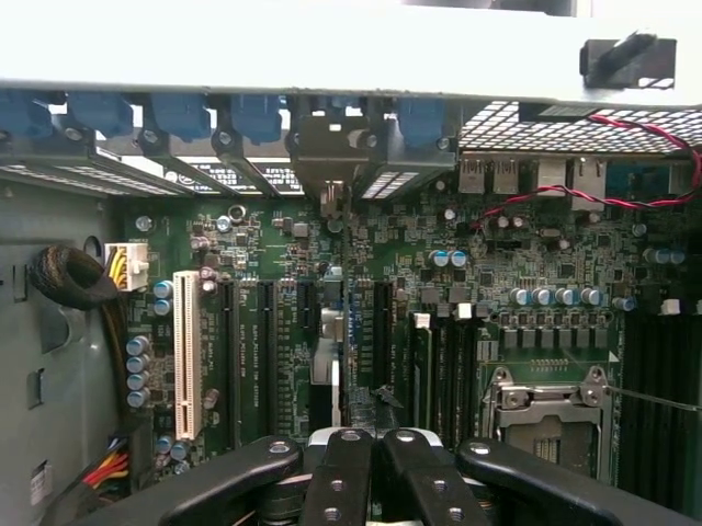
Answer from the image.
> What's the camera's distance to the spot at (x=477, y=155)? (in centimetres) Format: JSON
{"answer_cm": 20.3}
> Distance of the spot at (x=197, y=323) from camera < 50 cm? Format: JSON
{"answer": true}
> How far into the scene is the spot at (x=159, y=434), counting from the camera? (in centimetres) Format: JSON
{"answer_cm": 22.8}
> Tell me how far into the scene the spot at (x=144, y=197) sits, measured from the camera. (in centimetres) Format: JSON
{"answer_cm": 22.3}
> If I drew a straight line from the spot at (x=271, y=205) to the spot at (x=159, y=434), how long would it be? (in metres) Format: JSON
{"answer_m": 0.136}
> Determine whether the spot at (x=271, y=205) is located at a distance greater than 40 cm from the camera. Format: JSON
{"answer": false}
